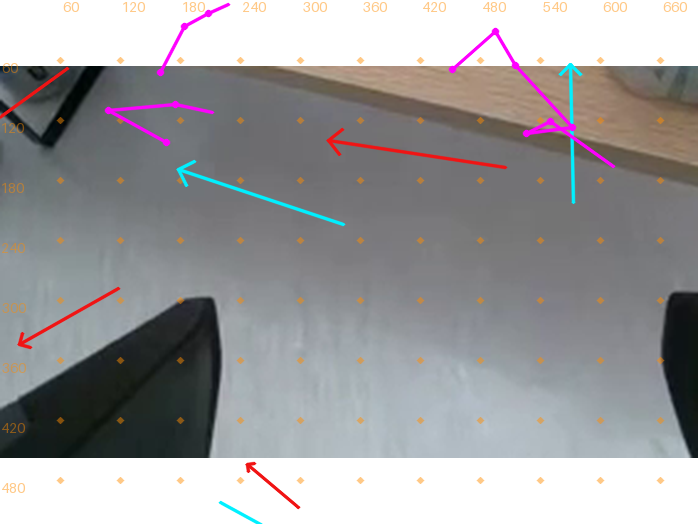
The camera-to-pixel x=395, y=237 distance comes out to 0.397 metres.
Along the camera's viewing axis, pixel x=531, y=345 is 0.358 metres out.
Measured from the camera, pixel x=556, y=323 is 0.359 metres away.
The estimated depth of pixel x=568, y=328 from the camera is 0.357 metres.
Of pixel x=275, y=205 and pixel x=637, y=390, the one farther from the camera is pixel x=275, y=205.
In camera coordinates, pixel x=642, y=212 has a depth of 0.371 metres.
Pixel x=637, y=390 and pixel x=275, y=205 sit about 0.200 metres from each other.
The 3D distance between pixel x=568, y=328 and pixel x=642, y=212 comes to 0.068 metres.
